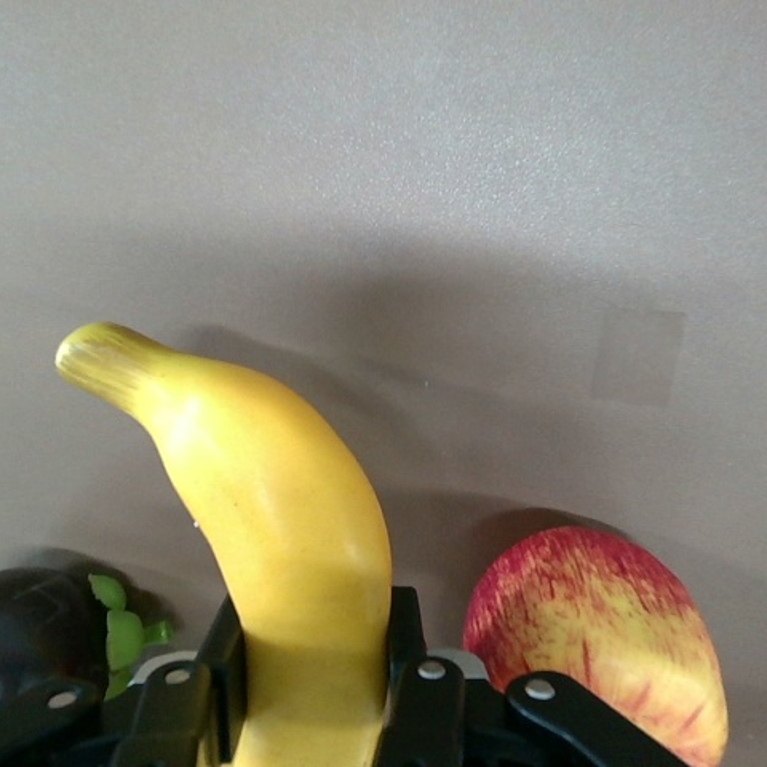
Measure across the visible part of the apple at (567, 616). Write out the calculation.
Actual size ~ 6.7 cm
Edge pixels: (479, 581), (719, 677)
Apparent size = sqrt((719 - 479)**2 + (677 - 581)**2) = 258 px
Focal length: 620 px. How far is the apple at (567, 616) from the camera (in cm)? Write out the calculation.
Distance from the camera = focal length * actual size / apparent size = 620 * 6.7 / 258 = 16.1 cm
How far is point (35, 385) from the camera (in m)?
0.211
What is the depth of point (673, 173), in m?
0.173
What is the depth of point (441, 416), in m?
0.198
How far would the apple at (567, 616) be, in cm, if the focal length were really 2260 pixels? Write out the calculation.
Distance from the camera = focal length * actual size / apparent size = 2260 * 6.7 / 258 = 58.7 cm
